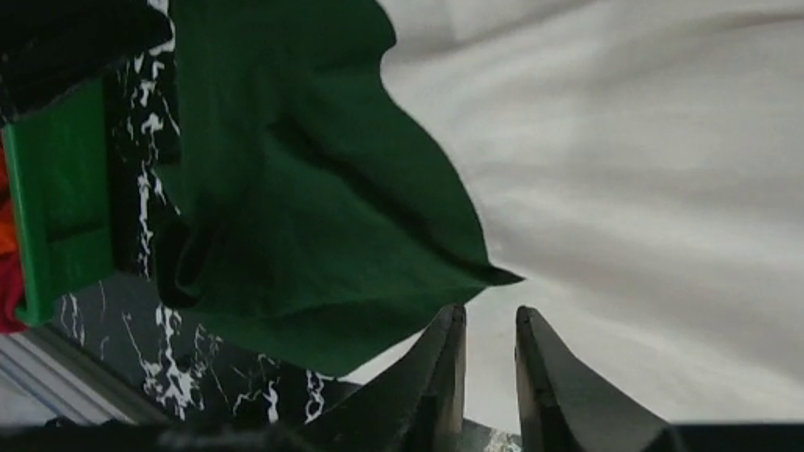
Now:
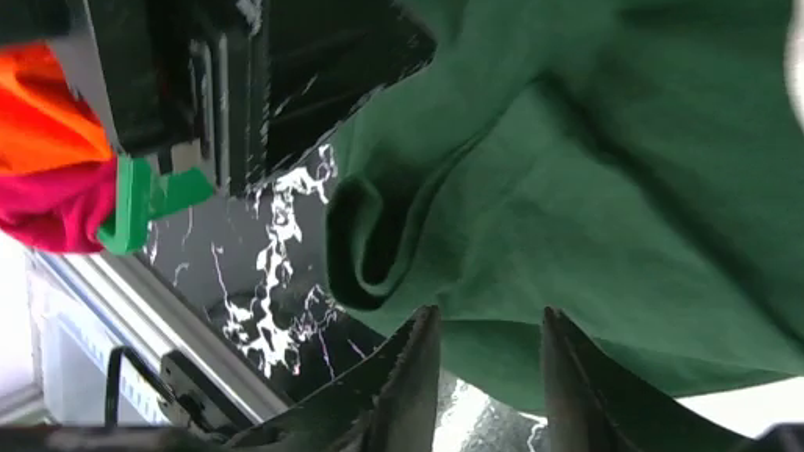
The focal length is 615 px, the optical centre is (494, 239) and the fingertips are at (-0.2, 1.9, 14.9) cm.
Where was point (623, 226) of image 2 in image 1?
[348, 211]
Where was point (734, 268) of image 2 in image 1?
[408, 219]
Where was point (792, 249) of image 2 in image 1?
[437, 194]
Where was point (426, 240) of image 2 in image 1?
[229, 250]
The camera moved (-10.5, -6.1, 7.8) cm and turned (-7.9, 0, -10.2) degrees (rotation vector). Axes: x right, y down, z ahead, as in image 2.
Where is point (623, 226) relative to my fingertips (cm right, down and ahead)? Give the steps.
Match in image 1: (348, 211)
Lens distortion: small
Without the rotation = (348, 211) rotated by (7.9, 0, 10.2) degrees = (360, 99)
Parallax in x = 360 - 623 = -263 px
Pixels from centre = 360 - 494 = -134 px
Depth = (focal length * move right - pixels from centre * move ahead) / parallax = (615 * (-10.5) - (-134) * 7.8) / (-263) = (-6457.5 - (-1045.2)) / (-263) = -5412.3 / (-263) = 20.6 cm
Right of the camera = (x - centre x) * depth / focal length = (623 - 494) * 20.6 / 615 = 4.3 cm
Down from the camera = (y - centre y) * depth / focal length = (226 - 239) * 20.6 / 615 = -0.4 cm
From the fingertips = (right, down, depth) - fingertips = (4.3, -0.4, 20.6) - (-0.2, 1.9, 14.9) = (4.5, -2.3, 5.7) cm
If I closed now, would that point be between the fingertips? no
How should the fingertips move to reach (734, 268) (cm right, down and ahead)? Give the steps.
Match in image 1: (408, 219)
Lens distortion: small
Without the rotation = (408, 219) rotated by (7.9, 0, 10.2) degrees = (419, 118)
Parallax in x = 419 - 734 = -315 px
Pixels from centre = 419 - 494 = -75 px
Depth = (focal length * move right - pixels from centre * move ahead) / parallax = (615 * (-10.5) - (-75) * 7.8) / (-315) = (-6457.5 - (-585)) / (-315) = -5872.5 / (-315) = 18.6 cm
Right of the camera = (x - centre x) * depth / focal length = (734 - 494) * 18.6 / 615 = 7.3 cm
Down from the camera = (y - centre y) * depth / focal length = (268 - 239) * 18.6 / 615 = 0.9 cm
From the fingertips = (right, down, depth) - fingertips = (7.3, 0.9, 18.6) - (-0.2, 1.9, 14.9) = (7.5, -1.0, 3.7) cm
If I closed now, would that point be between the fingertips? no
